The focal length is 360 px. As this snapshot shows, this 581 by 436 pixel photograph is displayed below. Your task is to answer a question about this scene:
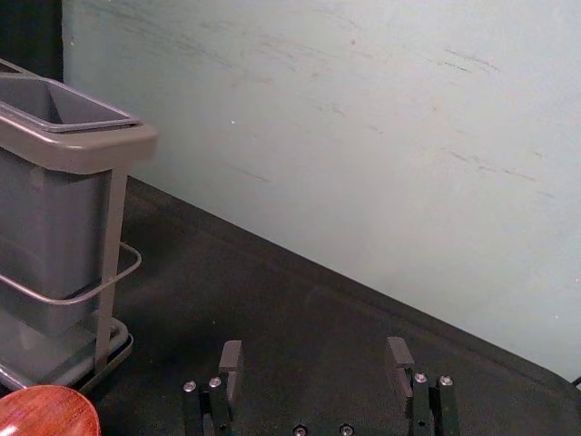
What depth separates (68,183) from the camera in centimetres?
15.9

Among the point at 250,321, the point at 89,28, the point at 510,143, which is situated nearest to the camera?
the point at 250,321

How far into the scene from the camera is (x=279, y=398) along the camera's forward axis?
258 mm

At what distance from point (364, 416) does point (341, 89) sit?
540mm

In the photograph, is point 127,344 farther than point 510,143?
No

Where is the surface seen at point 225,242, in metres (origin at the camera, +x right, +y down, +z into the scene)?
(-0.073, 0.027, 0.407)

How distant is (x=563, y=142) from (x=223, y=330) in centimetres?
60.9

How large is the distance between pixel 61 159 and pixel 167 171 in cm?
72.1

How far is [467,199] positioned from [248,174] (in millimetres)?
434

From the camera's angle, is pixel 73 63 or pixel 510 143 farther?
pixel 73 63

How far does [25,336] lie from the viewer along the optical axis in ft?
0.70

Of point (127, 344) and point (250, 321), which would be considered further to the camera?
point (250, 321)

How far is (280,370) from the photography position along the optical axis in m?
0.28

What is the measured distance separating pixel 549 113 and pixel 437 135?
16.8cm

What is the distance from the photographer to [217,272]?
1.170 ft

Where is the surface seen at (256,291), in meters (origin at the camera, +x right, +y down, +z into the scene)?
(-0.033, 0.071, 0.352)

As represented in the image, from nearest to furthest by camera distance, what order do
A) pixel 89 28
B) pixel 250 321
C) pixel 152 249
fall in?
pixel 250 321 < pixel 152 249 < pixel 89 28

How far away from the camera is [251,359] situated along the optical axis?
0.28 metres

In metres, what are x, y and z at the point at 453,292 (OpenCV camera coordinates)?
(0.333, 0.151, 0.723)

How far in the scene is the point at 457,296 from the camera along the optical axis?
2.375ft

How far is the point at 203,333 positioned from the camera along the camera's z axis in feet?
0.94

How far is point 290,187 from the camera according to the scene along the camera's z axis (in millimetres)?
747

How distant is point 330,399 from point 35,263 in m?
0.22
